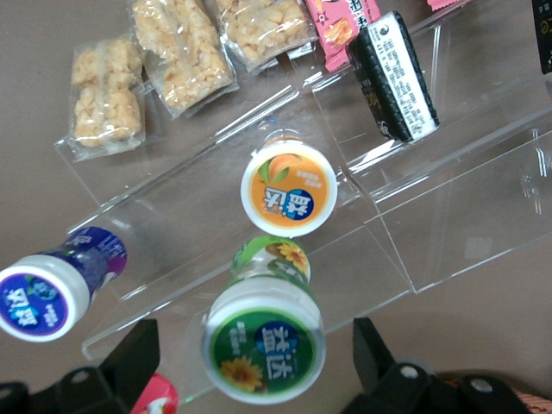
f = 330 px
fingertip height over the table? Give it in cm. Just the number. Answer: 21.7
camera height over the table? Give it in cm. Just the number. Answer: 35.4
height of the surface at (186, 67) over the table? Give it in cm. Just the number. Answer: 4.8
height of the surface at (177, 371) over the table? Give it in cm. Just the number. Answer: 13.6
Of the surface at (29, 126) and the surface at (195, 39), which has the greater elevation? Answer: surface at (195, 39)
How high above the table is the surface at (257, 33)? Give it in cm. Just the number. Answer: 5.7
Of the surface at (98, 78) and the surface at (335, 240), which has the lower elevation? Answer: surface at (335, 240)
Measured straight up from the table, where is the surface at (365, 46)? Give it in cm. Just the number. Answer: 13.9
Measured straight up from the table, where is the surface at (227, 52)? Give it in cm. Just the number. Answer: 3.6
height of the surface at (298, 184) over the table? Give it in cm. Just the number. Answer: 17.0
